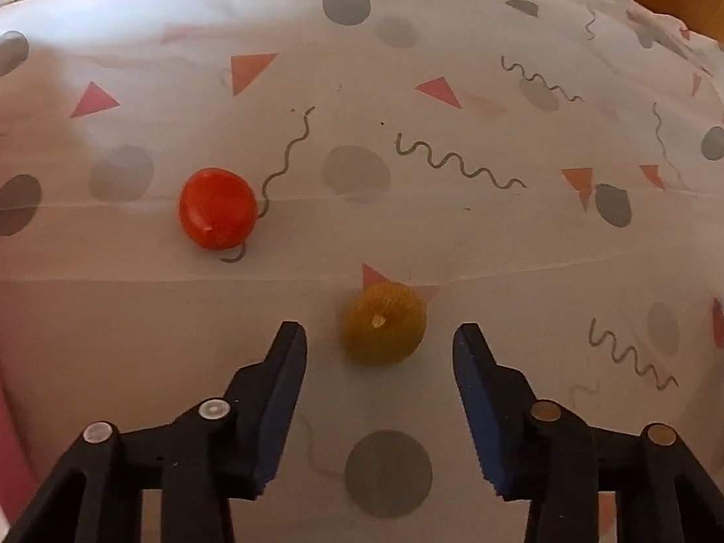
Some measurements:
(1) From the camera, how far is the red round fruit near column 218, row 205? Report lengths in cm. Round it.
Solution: 13 centimeters
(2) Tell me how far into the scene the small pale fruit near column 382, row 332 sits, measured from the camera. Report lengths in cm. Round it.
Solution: 12 centimeters
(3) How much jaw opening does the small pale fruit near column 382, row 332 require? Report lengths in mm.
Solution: 25 millimeters
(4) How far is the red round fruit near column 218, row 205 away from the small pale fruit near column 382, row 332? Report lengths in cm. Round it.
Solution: 7 centimeters
